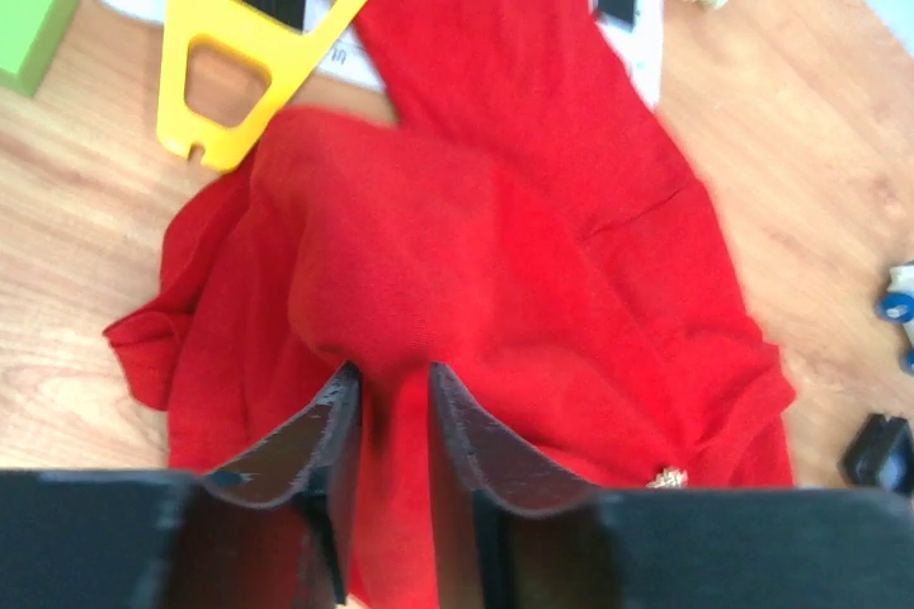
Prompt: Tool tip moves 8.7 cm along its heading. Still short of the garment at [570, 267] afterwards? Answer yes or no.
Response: yes

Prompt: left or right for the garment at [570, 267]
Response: right

